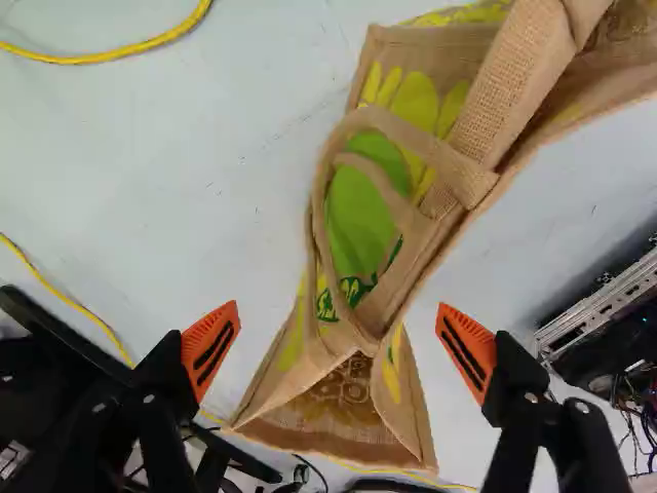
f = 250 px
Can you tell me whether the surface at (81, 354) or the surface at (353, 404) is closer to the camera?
the surface at (353, 404)

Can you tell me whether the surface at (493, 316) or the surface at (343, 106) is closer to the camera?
the surface at (343, 106)

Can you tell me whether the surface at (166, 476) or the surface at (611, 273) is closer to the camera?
the surface at (166, 476)

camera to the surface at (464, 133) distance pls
about 0.128 m

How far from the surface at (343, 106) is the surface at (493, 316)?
about 0.531 m

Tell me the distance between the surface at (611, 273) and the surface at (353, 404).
about 0.573 m

